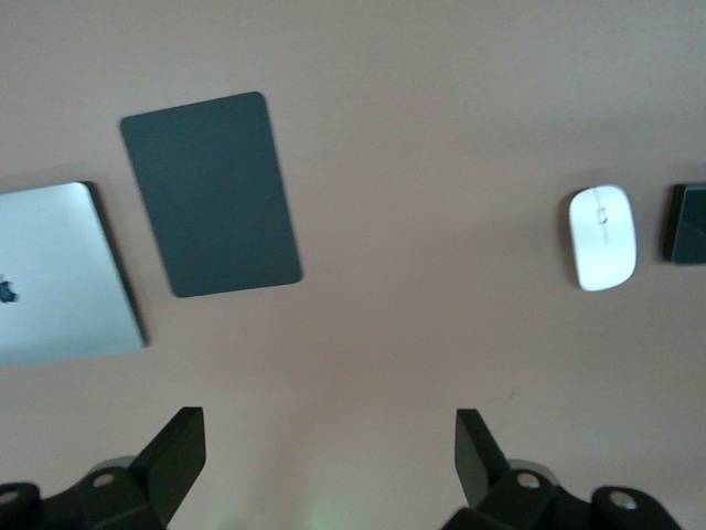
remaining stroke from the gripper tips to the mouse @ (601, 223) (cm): 26.9
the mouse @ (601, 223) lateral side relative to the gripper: right
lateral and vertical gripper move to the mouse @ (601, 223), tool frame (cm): 25.5 right, then 8.5 up
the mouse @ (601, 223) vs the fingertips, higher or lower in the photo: higher
